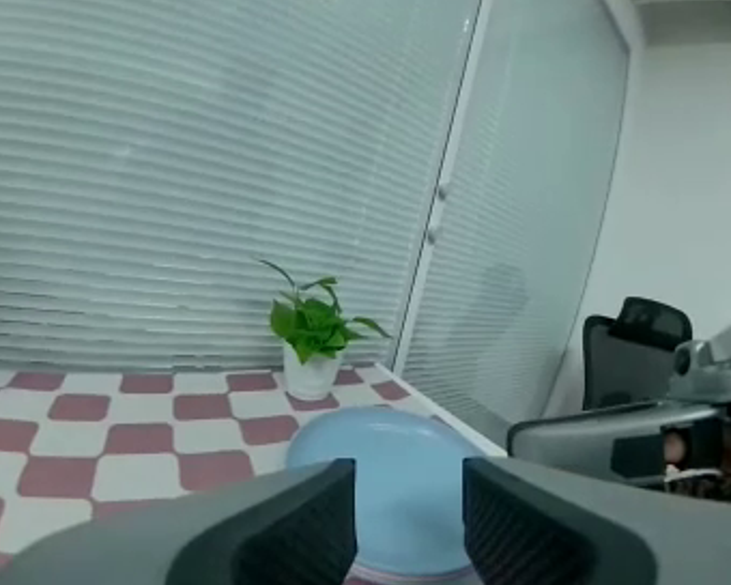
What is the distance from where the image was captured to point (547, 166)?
0.964 meters

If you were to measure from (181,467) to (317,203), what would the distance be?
1.601 feet

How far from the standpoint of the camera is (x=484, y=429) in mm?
1154

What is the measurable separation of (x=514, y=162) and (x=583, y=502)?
100.8 cm

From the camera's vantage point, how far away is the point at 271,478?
8.0cm

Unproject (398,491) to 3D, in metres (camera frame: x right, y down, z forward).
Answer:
(0.033, 0.226, 0.330)

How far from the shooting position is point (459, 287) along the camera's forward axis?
868 millimetres

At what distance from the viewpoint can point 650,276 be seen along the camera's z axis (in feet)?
3.769

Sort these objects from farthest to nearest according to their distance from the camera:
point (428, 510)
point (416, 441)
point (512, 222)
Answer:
1. point (512, 222)
2. point (416, 441)
3. point (428, 510)

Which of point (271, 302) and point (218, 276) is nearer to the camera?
point (218, 276)

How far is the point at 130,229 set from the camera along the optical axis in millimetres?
465

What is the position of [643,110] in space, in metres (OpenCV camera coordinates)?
(1.404, -0.974, 1.197)

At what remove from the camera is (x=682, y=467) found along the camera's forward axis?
0.104 meters

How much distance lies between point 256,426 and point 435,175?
25.51 inches

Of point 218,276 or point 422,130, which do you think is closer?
point 218,276

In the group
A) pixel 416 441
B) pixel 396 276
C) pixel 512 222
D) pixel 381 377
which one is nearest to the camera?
pixel 416 441

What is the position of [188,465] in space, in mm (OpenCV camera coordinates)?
(-209, 196, 329)

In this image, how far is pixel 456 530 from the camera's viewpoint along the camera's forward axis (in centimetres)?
28.1

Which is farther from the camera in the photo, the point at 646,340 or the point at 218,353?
the point at 646,340

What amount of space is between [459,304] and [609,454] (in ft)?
2.568

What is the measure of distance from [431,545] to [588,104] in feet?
4.996

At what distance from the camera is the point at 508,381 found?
115.6 centimetres

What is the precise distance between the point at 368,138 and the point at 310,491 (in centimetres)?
67.0
